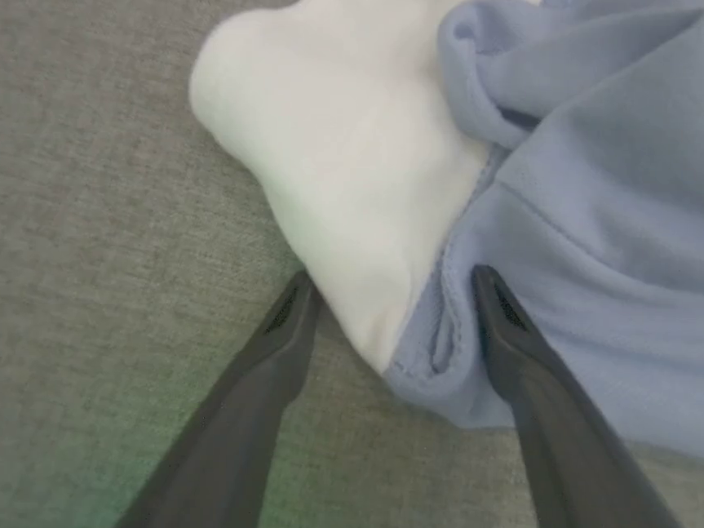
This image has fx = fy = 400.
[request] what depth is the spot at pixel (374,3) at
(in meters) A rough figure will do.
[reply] 0.11
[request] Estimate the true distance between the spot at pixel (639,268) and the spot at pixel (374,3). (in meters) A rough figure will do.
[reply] 0.10
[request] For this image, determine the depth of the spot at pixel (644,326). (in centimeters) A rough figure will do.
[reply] 9
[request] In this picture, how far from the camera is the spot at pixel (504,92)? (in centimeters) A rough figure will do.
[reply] 10
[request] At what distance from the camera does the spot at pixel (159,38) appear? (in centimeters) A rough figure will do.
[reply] 11
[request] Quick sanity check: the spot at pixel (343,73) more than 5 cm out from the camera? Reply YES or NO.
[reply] YES.
